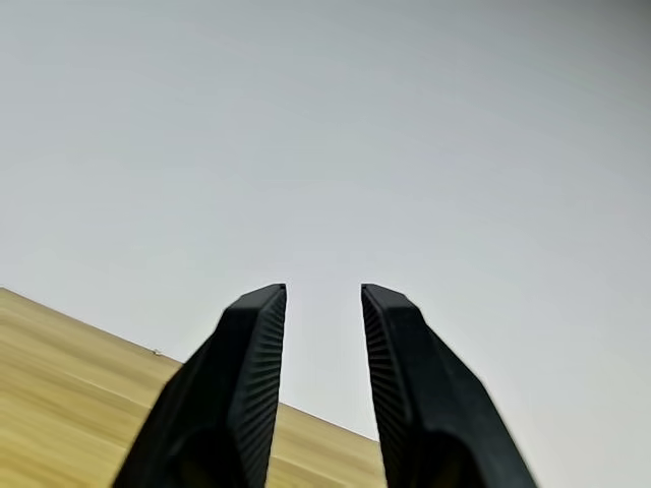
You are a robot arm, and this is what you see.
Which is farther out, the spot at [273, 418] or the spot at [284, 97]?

The spot at [284, 97]

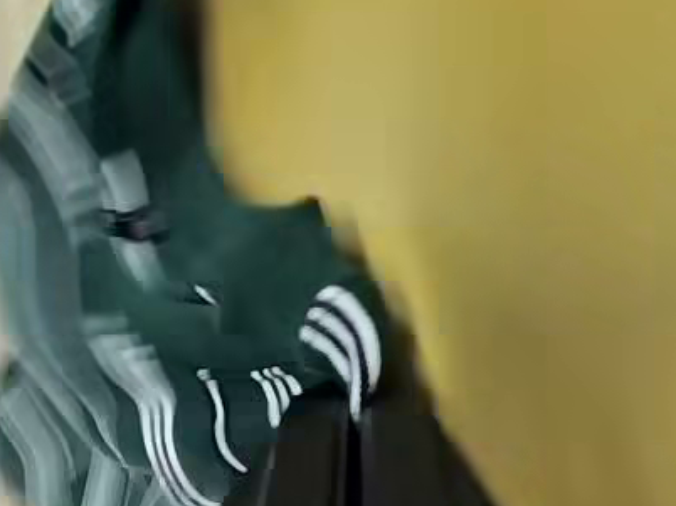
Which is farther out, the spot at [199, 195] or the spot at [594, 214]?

The spot at [199, 195]

